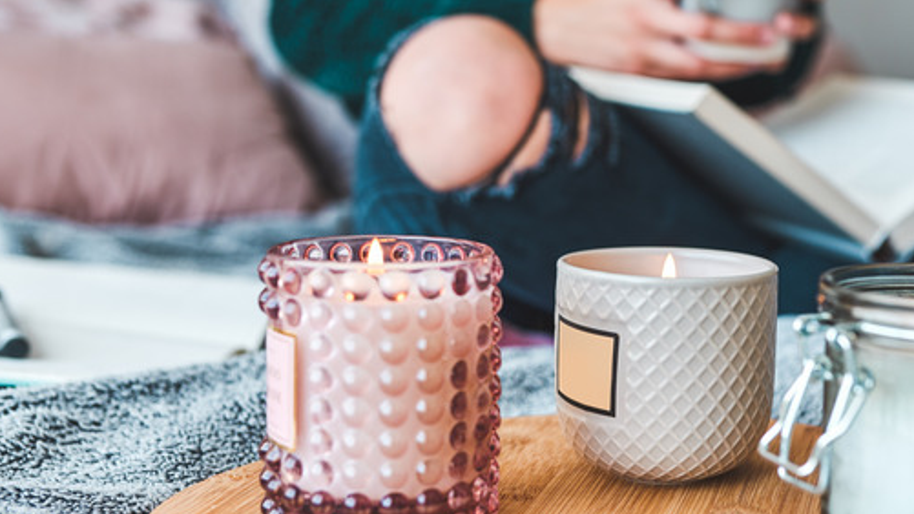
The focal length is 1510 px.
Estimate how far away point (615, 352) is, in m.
0.54
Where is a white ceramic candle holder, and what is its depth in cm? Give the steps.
Position in the image: (664, 359)
Endpoints: (661, 248), (670, 482)
Span in the image = sqrt((670 - 661)**2 + (482 - 248)**2) = 234 px
True span ~ 8.4 cm
Depth = focal length * true span / span in the image = 1510 * 8.4 / 234 = 54.2 cm
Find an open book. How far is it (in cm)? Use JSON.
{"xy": [849, 152], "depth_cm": 92.2}
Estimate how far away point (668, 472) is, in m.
0.55
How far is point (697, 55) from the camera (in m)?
0.87
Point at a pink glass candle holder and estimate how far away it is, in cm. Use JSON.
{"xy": [382, 390], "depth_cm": 50.3}
